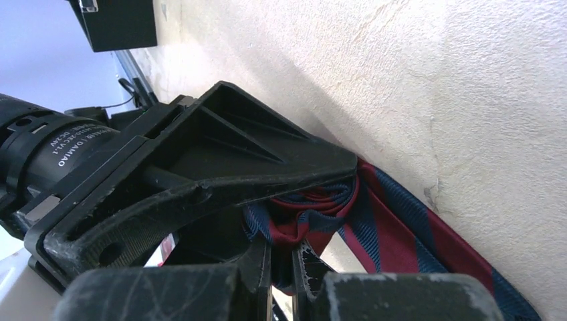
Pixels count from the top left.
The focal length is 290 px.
the surface at (x=550, y=227) depth value: 9.4 cm
depth reading for the surface at (x=436, y=194): 12.4 cm
camera depth of the surface at (x=227, y=284): 3.9 cm
the surface at (x=275, y=186) depth from viewpoint: 12.5 cm
distance from camera to the surface at (x=445, y=187): 12.0 cm
the surface at (x=445, y=187) / the surface at (x=275, y=186) distance: 7.1 cm
